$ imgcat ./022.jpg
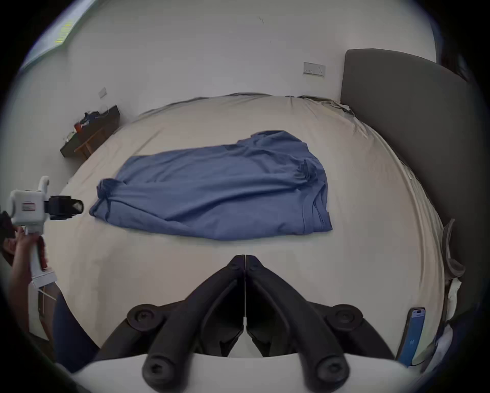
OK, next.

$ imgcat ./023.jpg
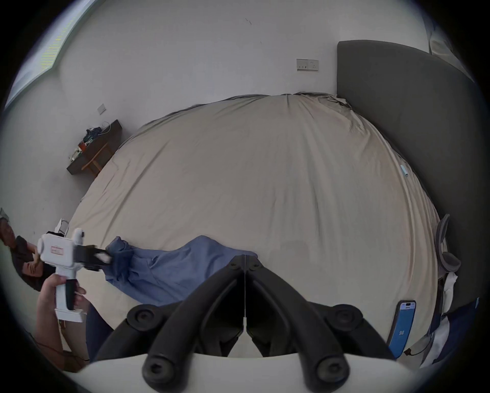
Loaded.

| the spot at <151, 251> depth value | 314 mm |
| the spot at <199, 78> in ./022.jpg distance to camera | 907 mm |
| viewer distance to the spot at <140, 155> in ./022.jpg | 484 mm |
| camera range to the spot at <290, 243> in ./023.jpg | 290 mm |
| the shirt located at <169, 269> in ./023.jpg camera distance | 275 mm |
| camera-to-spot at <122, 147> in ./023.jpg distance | 964 mm |
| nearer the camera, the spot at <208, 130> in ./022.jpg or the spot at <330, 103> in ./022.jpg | The spot at <208, 130> in ./022.jpg |
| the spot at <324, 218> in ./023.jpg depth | 307 mm |
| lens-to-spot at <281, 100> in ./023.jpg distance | 865 mm |
